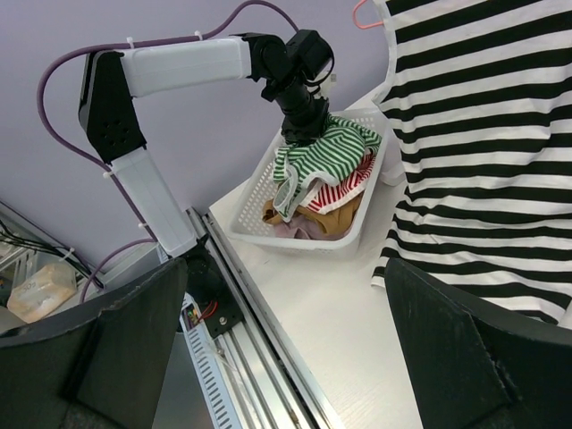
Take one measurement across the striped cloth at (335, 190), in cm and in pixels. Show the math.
Real size ≈ 13.1 cm
Opposite edges: (306, 208), (372, 169)
Size in the image = √((372 - 306)² + (208 - 169)²) = 77 px
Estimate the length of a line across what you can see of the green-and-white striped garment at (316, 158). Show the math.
Real size ≈ 18.5 cm
Opposite edges: (279, 187), (361, 126)
Size in the image = √((361 - 279)² + (187 - 126)²) = 102 px
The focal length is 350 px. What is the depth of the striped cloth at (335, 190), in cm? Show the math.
Depth = focal length · real size / size in the image = 350 · 13.1 / 77 = 59.5 cm
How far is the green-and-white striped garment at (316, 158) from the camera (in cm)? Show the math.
Depth = focal length · real size / size in the image = 350 · 18.5 / 102 = 63.5 cm
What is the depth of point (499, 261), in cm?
50.9
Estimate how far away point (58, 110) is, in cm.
68.3
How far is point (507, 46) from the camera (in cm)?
44.3
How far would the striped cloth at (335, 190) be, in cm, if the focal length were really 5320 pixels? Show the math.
Depth = focal length · real size / size in the image = 5320 · 13.1 / 77 = 905.1 cm
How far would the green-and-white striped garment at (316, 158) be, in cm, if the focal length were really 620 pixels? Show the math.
Depth = focal length · real size / size in the image = 620 · 18.5 / 102 = 112.5 cm
